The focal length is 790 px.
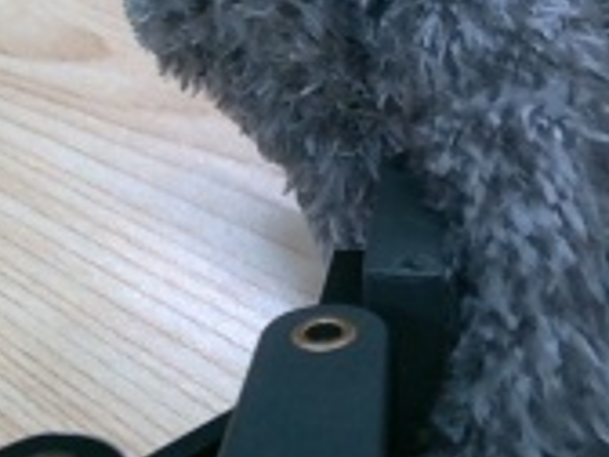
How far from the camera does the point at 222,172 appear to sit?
0.170 metres

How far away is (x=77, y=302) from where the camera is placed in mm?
163

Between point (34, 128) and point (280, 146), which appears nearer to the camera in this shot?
point (280, 146)

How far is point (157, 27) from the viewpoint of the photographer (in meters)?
0.102

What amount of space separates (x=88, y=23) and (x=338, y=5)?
13.1 centimetres

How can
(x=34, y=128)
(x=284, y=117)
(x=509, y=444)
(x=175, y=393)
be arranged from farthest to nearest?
(x=34, y=128)
(x=175, y=393)
(x=284, y=117)
(x=509, y=444)

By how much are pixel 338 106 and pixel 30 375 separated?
0.303 ft

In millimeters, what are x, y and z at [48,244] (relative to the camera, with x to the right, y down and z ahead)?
(-50, 3, 172)

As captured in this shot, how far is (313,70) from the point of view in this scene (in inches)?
3.66

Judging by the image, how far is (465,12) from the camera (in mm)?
79

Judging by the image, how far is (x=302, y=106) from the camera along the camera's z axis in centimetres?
9.7

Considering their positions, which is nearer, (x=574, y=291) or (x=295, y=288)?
(x=574, y=291)

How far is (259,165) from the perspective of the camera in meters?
0.169

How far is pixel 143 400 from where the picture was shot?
0.491 feet

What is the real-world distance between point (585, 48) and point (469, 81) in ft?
0.041

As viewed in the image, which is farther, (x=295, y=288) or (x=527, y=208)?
(x=295, y=288)

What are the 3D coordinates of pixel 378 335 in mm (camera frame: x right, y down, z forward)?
(7, 9, 71)

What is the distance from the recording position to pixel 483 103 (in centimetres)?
7.7

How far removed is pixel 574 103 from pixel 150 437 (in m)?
0.097

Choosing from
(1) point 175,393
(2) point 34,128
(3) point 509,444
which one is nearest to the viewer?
(3) point 509,444

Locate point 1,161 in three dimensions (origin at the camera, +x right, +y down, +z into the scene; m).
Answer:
(-0.065, -0.015, 0.187)

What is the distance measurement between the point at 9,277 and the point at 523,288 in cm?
12.5

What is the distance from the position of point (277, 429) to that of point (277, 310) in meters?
0.090
